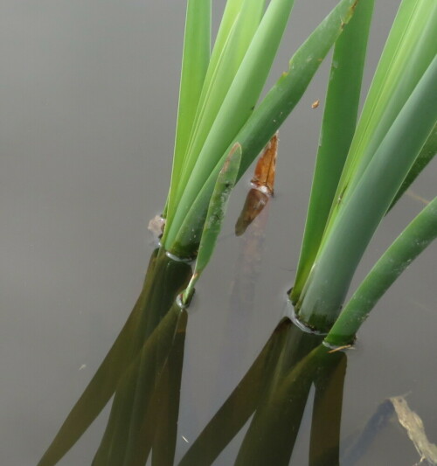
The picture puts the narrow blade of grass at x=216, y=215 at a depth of 693 millimeters.
